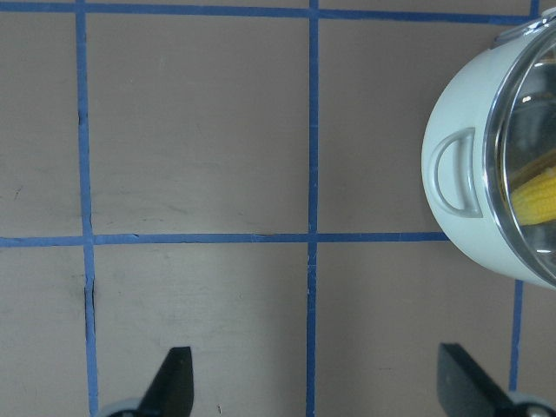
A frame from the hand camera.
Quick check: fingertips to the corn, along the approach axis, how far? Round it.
21cm
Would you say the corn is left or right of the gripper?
Right
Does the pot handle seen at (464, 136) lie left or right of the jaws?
Right
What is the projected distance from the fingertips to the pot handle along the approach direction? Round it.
17cm
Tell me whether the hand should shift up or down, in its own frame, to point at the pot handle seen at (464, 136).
Up
